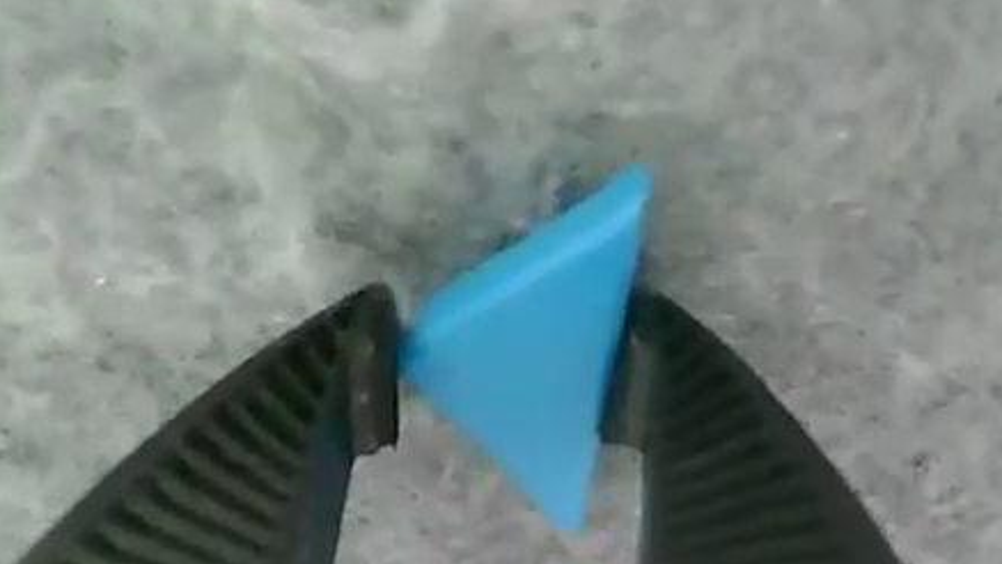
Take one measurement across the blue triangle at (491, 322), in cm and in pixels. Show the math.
Real span ≈ 2.2 cm
Endpoints: (421, 308), (618, 350)
Span in pixels = √((618 − 421)² + (350 − 308)²) = 201 px
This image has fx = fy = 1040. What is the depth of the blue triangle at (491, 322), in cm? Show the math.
Distance = focal length × real span ÷ span in pixels = 1040 × 2.2 ÷ 201 = 11.4 cm
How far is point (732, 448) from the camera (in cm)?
9.8
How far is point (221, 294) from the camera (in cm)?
12.0
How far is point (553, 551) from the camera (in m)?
0.137
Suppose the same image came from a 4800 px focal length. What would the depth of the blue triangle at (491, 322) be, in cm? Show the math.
Distance = focal length × real span ÷ span in pixels = 4800 × 2.2 ÷ 201 = 52.5 cm
